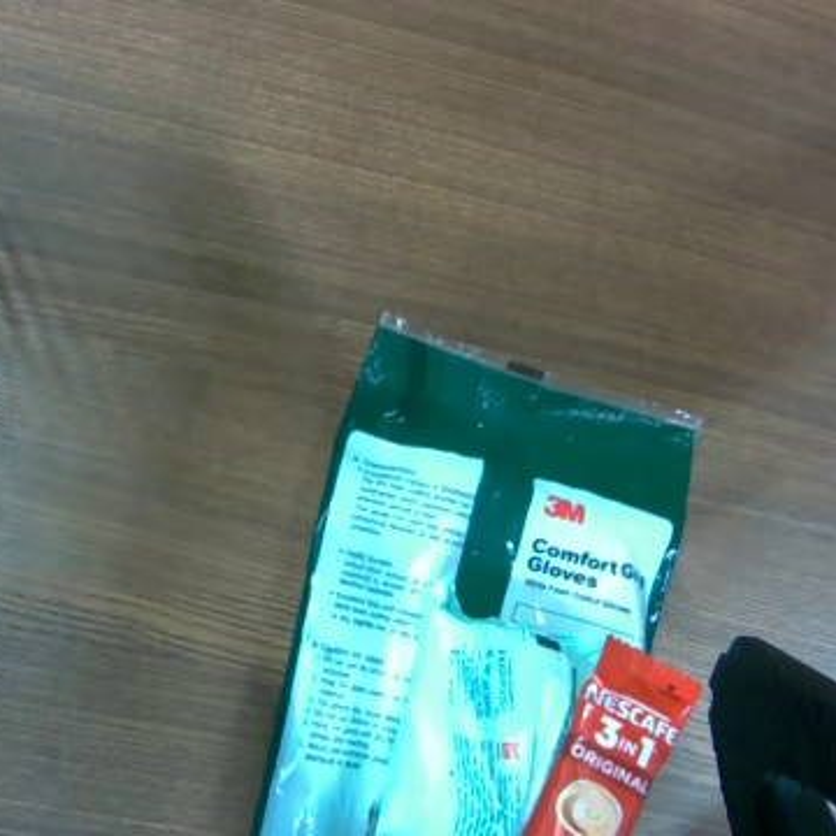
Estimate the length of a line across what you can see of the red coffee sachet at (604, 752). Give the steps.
True size ~ 2.7 cm
Endpoints: (569, 735), (652, 776)
Apparent size = sqrt((652 - 569)**2 + (776 - 735)**2) = 93 px
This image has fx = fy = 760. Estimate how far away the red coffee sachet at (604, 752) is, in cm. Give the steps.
Distance = focal length * true size / apparent size = 760 * 2.7 / 93 = 22.1 cm
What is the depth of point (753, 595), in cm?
30.4
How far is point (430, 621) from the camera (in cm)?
24.7
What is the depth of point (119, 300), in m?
0.29
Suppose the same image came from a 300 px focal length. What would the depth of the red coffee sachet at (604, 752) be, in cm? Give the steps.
Distance = focal length * true size / apparent size = 300 * 2.7 / 93 = 8.7 cm
